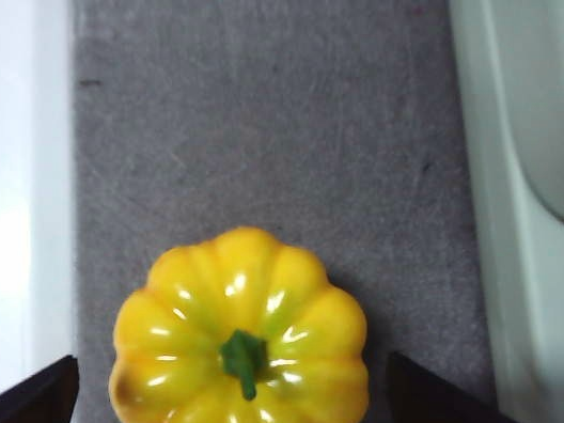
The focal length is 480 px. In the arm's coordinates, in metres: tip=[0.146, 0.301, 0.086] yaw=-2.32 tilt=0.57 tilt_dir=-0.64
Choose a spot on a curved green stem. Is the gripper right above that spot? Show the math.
Curved green stem: at (243, 353)
Spot straight below the gripper: (237, 369)
Error right in the image ≈ 0.002 m
Error up in the image ≈ 0.006 m
Image right, in the arm's axes = (cos(yaw), sin(yaw)) = (cos(-2.32), sin(-2.32)) = (-0.681, -0.732)
Image up, in the arm's axes = (-sin(yaw), cos(yaw)) = (0.732, -0.681)
Move = error right × image right + error up × image up = 0.002 × (-0.681, -0.732) + 0.006 × (0.732, -0.681) = (0.003, -0.006) m
New position = tip + move = (0.146, 0.301) + (0.003, -0.006) = (0.149, 0.295) m
Length of the move = √(0.003² + (-0.006)²) = 0.007 m
Lined up (within 0.02 m)? 0.007 < 0.02, so yes
